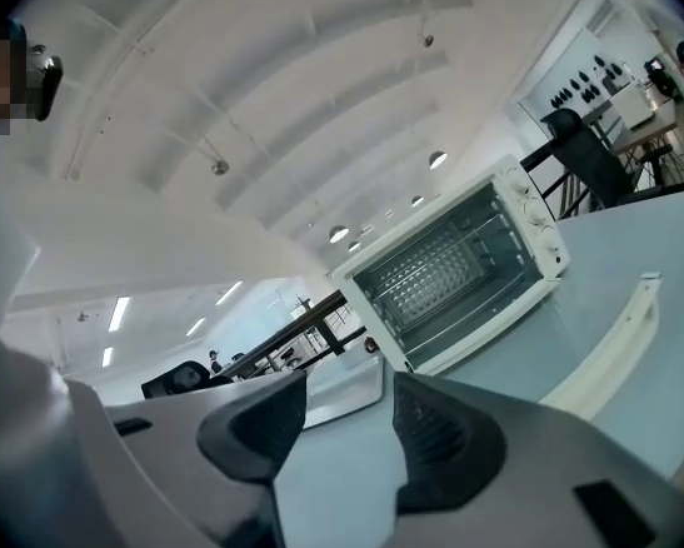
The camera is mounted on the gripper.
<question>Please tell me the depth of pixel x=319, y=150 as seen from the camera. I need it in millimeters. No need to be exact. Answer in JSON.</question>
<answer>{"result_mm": 3365}</answer>
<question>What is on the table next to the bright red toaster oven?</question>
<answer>The toaster oven is white, not red; a tray is beside it.</answer>
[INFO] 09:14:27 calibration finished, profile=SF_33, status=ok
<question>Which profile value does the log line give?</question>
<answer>The log line gives the profile as SF_33.</answer>
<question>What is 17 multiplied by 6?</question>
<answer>17 multiplied by 6 is 102.</answer>
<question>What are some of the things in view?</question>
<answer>Toaster oven, tray, table, chair, ceiling lights, gripper</answer>
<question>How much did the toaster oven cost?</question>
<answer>Can't tell from the photo.</answer>
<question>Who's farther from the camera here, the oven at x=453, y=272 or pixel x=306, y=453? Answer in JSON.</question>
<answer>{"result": "oven at x=453, y=272"}</answer>
